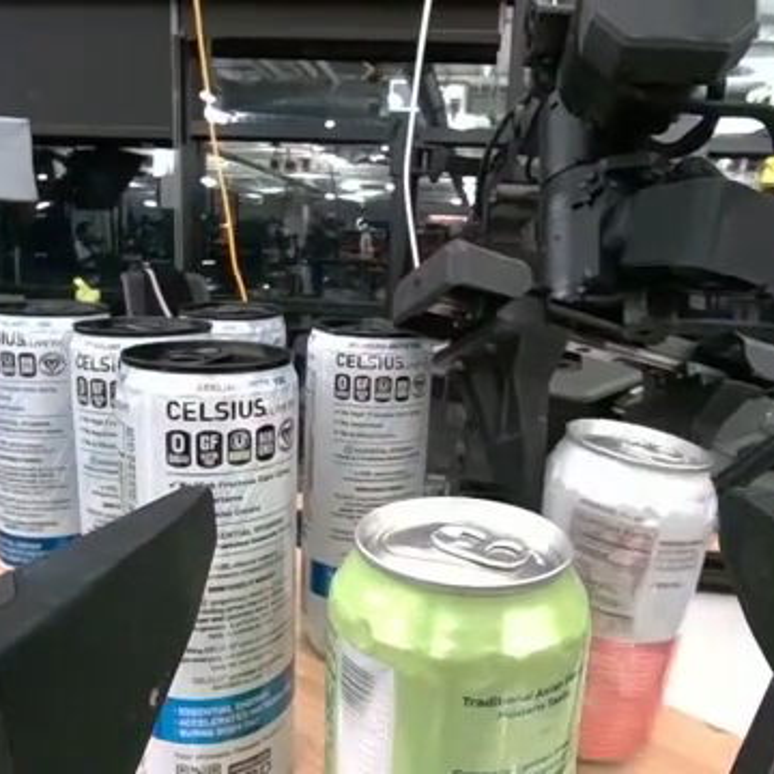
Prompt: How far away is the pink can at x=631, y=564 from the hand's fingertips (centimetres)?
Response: Approx. 15.4 cm

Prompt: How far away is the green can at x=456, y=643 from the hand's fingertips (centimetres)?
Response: Approx. 5.2 cm

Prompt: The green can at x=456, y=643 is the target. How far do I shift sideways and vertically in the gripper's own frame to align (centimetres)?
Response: 0.2 cm to the right and 4.6 cm down

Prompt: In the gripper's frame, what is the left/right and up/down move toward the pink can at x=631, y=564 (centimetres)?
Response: 7.0 cm to the right and 8.2 cm down

